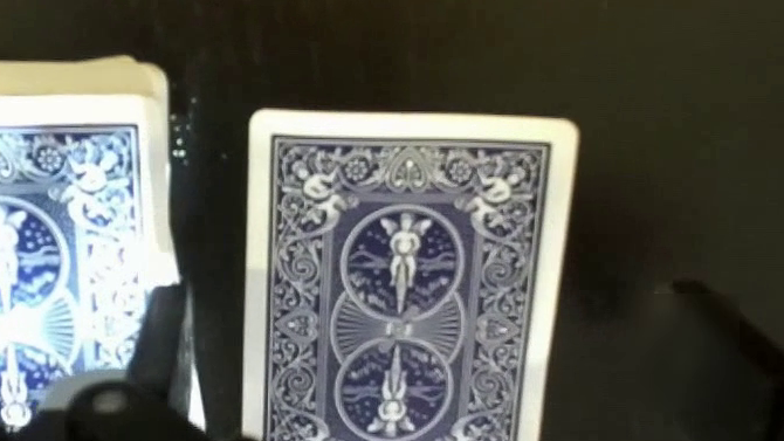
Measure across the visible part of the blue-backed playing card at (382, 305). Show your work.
Real span ≈ 6.4 cm
Edges: (246, 302), (554, 311)
Apparent span = √((554 − 246)² + (311 − 302)²) = 308 px
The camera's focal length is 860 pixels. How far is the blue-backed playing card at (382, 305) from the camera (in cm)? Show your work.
Distance from the camera = focal length × real span ÷ apparent span = 860 × 6.4 ÷ 308 = 17.9 cm
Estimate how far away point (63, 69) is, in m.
0.16
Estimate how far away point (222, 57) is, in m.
0.17
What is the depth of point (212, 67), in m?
0.17
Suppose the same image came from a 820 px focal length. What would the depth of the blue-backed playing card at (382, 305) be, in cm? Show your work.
Distance from the camera = focal length × real span ÷ apparent span = 820 × 6.4 ÷ 308 = 17.0 cm
